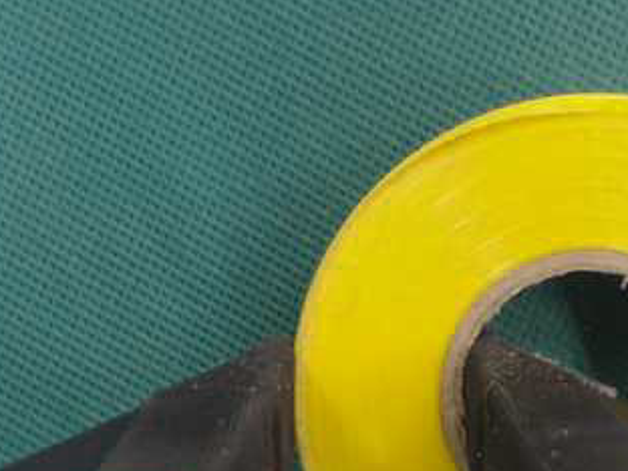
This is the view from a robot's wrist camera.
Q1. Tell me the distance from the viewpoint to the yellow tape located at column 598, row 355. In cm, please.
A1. About 17.8 cm

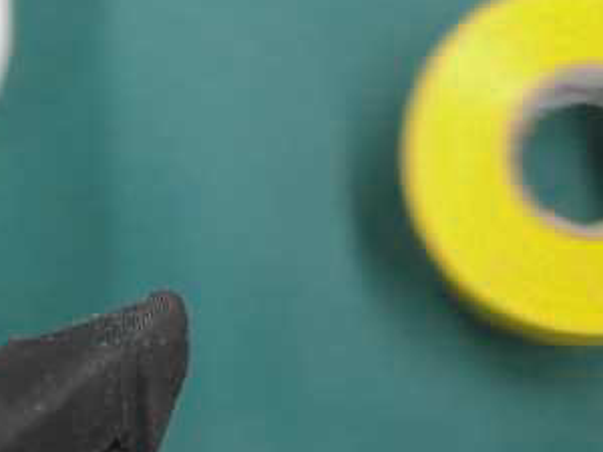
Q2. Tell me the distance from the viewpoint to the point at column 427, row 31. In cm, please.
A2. About 28.0 cm

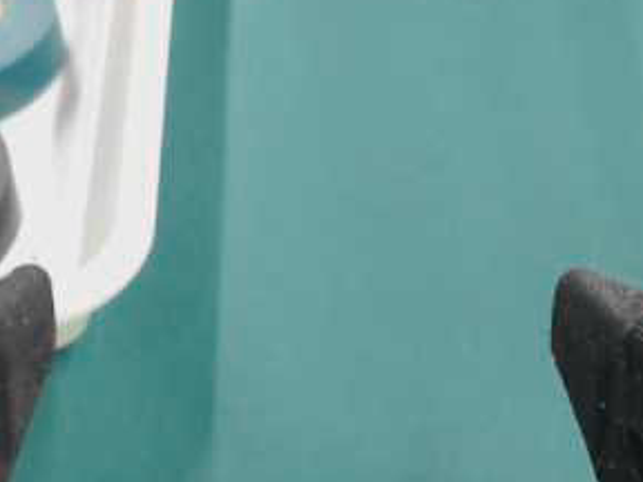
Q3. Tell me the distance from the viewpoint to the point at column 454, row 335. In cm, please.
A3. About 38.5 cm

